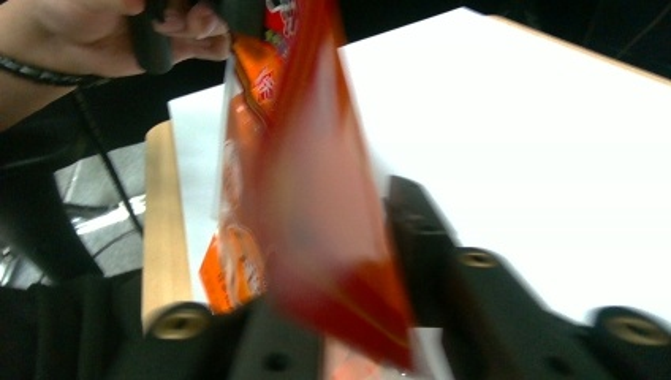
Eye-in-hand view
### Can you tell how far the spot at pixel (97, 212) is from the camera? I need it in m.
Estimated at 1.246 m.

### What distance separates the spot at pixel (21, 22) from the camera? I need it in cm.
Estimated at 21.9 cm.

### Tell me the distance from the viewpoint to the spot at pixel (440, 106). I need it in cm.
38.6 cm.

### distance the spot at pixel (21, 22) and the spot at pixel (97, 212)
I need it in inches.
approx 48.8 in

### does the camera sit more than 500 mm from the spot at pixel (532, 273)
No

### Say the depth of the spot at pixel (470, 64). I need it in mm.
About 443 mm.

